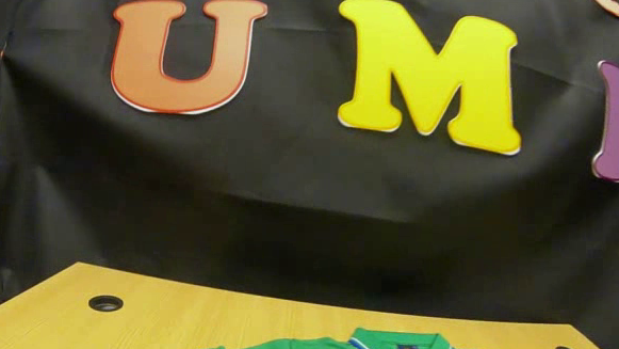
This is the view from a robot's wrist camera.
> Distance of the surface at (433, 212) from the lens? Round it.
63cm or so.
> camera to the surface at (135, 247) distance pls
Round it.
It's about 63cm away.
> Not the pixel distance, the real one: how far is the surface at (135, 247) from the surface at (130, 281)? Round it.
roughly 16cm
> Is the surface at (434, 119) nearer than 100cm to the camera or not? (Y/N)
Y
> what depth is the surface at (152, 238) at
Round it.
Maybe 63cm.
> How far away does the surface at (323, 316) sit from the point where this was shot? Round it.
It's roughly 51cm from the lens.
